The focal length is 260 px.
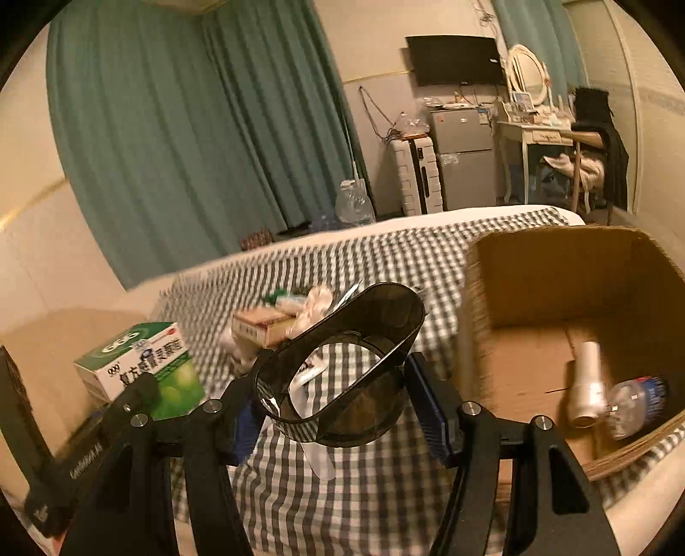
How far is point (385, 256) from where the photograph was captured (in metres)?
0.495

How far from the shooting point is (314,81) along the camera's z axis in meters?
1.587

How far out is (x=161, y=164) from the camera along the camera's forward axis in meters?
1.057

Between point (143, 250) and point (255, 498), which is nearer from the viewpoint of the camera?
point (255, 498)

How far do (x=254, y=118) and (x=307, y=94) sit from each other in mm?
486

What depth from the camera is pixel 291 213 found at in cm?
229.6

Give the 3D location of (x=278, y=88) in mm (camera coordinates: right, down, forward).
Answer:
(-512, -1591, 1632)

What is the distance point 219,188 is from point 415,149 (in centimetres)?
133.6

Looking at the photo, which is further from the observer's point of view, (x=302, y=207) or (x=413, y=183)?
(x=302, y=207)

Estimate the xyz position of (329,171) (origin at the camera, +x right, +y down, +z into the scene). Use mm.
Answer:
(-104, -957, 2041)

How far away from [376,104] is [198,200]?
4.713ft

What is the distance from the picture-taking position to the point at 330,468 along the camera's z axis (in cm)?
23.6

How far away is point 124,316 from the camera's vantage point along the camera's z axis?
1.741 ft

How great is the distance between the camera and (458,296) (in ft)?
1.229

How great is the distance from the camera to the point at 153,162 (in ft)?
3.290

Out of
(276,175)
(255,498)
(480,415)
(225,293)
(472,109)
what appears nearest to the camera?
(480,415)

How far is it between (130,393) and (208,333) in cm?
40.6
